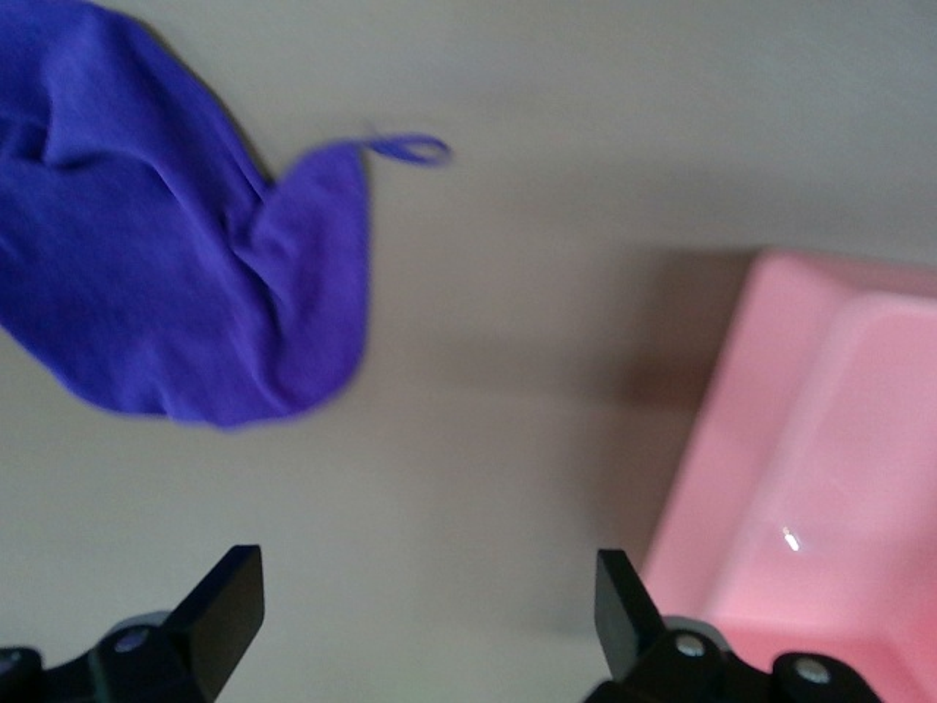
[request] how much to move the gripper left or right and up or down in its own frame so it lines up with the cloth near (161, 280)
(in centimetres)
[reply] 16.7 cm to the left, 8.3 cm up
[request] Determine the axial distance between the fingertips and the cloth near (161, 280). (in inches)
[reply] 6.9 in
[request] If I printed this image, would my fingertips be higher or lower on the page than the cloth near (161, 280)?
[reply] lower
